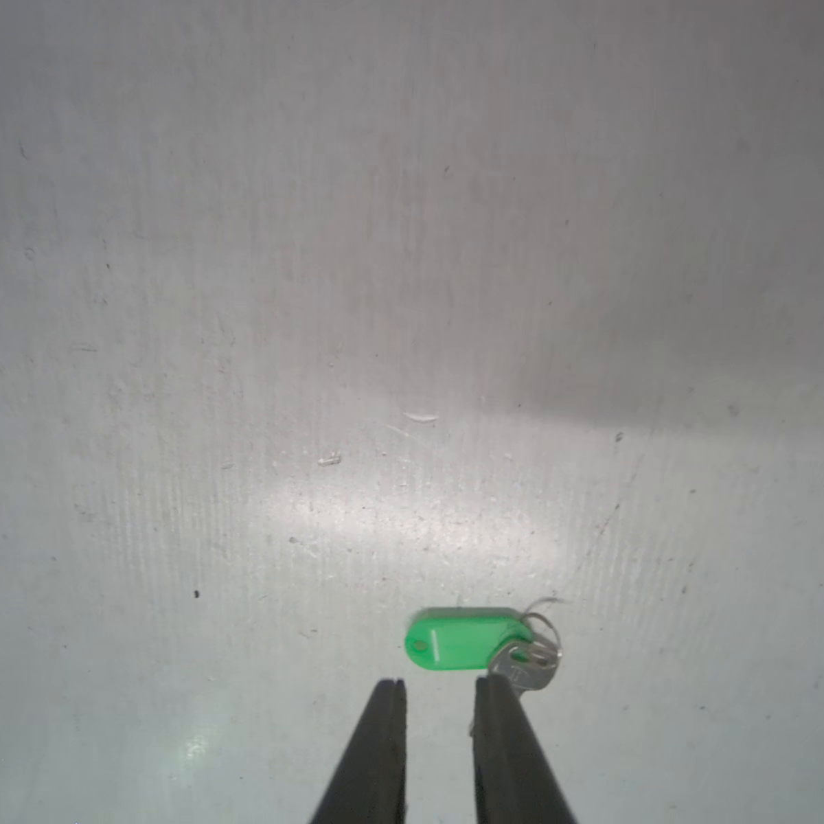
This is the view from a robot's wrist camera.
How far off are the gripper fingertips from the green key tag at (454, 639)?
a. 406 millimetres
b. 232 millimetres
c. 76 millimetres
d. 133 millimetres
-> c
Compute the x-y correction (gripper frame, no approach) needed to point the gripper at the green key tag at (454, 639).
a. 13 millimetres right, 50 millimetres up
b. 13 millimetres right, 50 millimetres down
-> b
